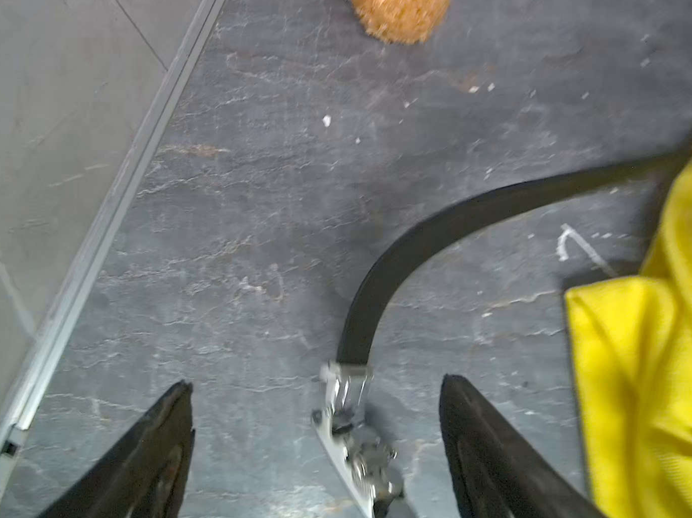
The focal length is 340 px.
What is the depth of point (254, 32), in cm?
35.1
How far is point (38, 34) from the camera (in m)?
0.270
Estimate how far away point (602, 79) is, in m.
0.277
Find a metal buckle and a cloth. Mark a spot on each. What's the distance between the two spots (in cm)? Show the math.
Metal buckle: pixel (360, 455), depth ≈ 20.4 cm
Cloth: pixel (685, 363), depth ≈ 18.7 cm
Offset across the image ≈ 18.8 cm
Depth offset = 20.4 - 18.7 = 1.7 cm
Straight-line distance = √(offset across the image² + depth offset²) = √(18.8² + 1.7²) = 18.9 cm
